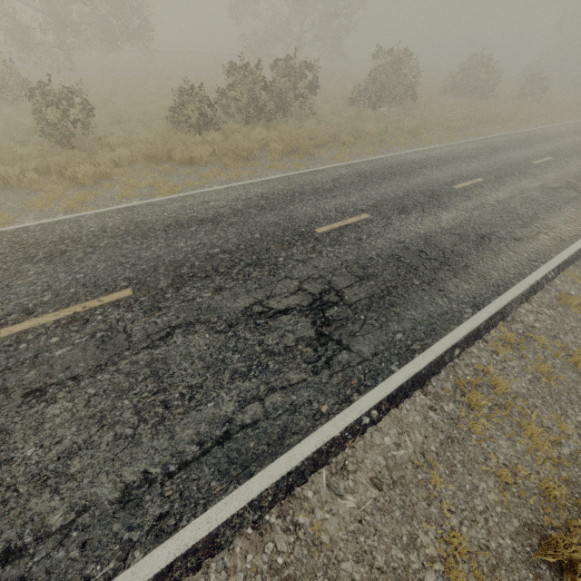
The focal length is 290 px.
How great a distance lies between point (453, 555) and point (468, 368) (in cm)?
248

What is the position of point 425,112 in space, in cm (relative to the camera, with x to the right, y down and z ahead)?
(896, -1186, 1931)

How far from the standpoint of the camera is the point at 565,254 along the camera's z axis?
7062 millimetres

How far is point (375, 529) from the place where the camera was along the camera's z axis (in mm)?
3004

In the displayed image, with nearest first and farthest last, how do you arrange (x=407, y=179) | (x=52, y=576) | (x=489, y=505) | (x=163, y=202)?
1. (x=52, y=576)
2. (x=489, y=505)
3. (x=163, y=202)
4. (x=407, y=179)

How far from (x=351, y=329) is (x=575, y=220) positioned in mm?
8639

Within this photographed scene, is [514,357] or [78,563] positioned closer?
[78,563]

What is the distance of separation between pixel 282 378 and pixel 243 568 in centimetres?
193

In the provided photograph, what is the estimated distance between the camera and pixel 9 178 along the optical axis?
802 cm

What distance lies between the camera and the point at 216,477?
311cm

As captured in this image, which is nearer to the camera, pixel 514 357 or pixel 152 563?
pixel 152 563

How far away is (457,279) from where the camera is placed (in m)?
5.96

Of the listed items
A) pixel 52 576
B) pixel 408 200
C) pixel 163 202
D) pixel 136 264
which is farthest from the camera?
pixel 408 200

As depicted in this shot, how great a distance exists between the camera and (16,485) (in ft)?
9.52

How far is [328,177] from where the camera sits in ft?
31.8

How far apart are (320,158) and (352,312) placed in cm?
893

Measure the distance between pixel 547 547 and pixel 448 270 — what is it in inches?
177

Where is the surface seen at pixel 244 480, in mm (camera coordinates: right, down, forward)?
(-491, 2038, 3113)

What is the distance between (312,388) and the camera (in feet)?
12.9

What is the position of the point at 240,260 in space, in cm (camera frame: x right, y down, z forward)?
(-101, -61, 584)

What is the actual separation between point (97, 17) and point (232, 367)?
2970 cm

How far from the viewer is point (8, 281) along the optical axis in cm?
498

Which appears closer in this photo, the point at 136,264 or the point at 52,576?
the point at 52,576
